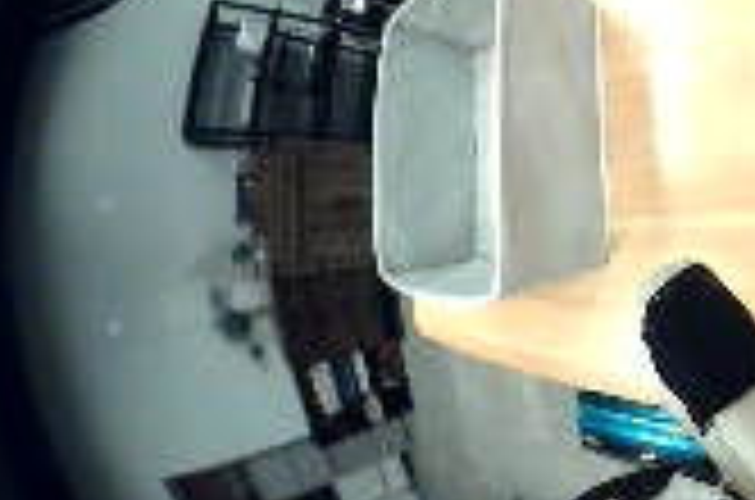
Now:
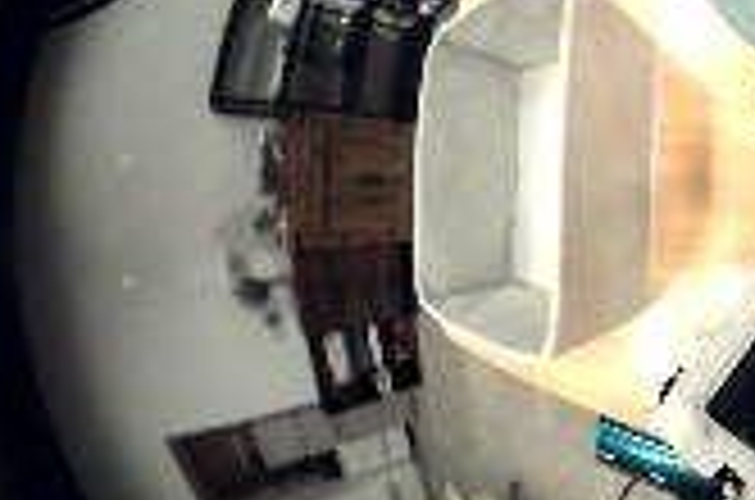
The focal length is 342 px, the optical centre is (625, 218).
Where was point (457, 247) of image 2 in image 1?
[418, 222]
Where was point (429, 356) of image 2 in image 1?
[418, 384]
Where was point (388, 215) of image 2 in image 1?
[363, 239]
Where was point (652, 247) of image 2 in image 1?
[604, 194]
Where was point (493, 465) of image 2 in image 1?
[492, 487]
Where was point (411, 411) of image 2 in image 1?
[405, 439]
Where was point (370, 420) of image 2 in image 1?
[364, 451]
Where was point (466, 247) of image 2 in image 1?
[427, 222]
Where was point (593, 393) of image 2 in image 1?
[566, 364]
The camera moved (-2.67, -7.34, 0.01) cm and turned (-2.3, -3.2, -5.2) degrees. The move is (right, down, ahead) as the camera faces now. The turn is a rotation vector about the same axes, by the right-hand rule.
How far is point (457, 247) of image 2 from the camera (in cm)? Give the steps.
Same point in image 1: (418, 222)
Lens distortion: too large to triangulate
Estimated depth ≈ 42.0 cm
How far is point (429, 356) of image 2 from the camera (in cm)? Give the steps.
Same point in image 1: (418, 384)
Lens distortion: too large to triangulate
Estimated depth ≈ 221.6 cm
